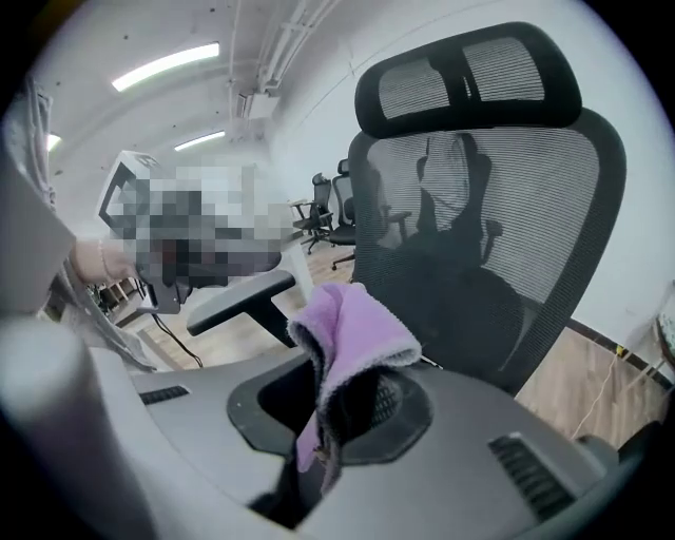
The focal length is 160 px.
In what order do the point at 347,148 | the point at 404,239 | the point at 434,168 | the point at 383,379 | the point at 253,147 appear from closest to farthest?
the point at 383,379 < the point at 434,168 < the point at 404,239 < the point at 347,148 < the point at 253,147

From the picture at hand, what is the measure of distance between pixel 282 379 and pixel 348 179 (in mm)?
1883

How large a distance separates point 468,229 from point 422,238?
0.083m

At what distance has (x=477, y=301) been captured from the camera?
210 millimetres

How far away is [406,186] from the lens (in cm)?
27.0

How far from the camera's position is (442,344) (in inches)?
10.81

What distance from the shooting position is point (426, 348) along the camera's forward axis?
0.312m

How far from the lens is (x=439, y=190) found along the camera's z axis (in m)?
0.226

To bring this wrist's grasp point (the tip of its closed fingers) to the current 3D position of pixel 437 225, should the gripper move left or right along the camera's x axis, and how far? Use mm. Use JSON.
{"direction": "right", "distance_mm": 178}

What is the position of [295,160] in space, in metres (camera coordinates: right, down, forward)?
(-0.840, -2.125, 2.777)

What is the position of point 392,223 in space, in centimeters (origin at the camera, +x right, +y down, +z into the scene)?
(11.3, -9.2, 31.4)

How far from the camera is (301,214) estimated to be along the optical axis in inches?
101.37

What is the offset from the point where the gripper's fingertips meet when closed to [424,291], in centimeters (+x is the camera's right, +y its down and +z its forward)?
(17.7, -0.6, 18.3)

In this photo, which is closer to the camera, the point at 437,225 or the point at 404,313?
the point at 437,225

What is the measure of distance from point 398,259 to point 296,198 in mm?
3603

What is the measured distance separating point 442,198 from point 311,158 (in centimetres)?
278.1

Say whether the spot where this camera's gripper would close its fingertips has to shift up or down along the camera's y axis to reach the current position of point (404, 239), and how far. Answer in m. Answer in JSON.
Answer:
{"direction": "up", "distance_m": 0.108}

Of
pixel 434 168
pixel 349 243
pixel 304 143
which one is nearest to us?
pixel 434 168

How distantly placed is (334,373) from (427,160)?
0.326 meters

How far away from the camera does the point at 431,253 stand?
0.866 feet

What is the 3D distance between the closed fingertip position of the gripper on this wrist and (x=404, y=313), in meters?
0.285

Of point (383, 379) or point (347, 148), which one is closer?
point (383, 379)

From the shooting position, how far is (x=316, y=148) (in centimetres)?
212.3

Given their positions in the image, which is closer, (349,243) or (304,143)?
(349,243)

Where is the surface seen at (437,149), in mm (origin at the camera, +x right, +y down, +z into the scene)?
(167, -200, 207)

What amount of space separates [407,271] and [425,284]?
0.146 ft

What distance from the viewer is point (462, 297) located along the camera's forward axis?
23.1cm
